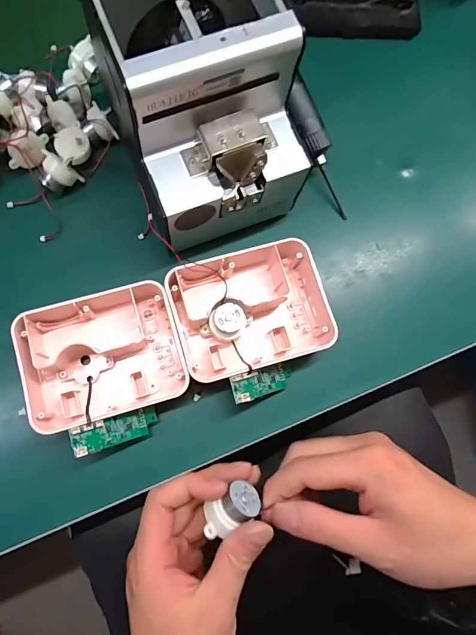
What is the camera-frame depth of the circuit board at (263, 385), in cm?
33.9
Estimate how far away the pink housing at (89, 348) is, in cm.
34.3
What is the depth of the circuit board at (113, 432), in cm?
32.3
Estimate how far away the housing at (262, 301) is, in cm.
35.3
